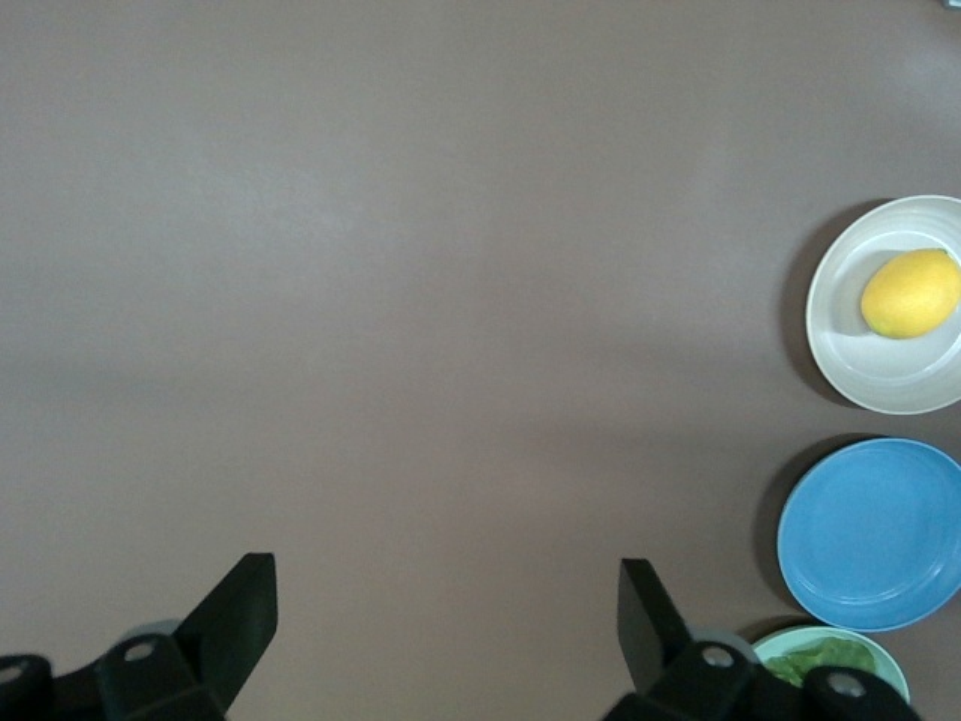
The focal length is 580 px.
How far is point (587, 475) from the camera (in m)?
0.56
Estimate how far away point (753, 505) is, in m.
0.57
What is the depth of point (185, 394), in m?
0.55
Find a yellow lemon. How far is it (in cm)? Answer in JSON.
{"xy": [910, 293], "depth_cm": 47.4}
